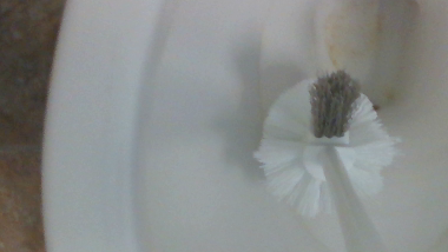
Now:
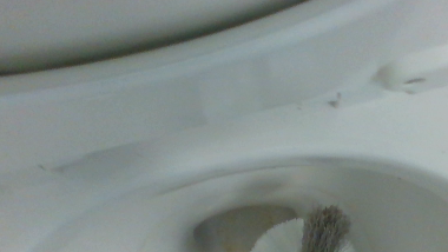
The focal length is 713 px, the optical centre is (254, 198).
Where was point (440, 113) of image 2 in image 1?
out of view
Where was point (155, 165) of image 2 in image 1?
out of view
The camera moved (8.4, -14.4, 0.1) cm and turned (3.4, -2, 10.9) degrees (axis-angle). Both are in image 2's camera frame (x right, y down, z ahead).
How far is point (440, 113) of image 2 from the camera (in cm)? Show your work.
Same point in image 1: out of view, so can't triangulate
Depth by eye ≈ 29.5 cm
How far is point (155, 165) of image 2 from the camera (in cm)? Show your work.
Same point in image 1: out of view, so can't triangulate
Depth by eye ≈ 30.0 cm
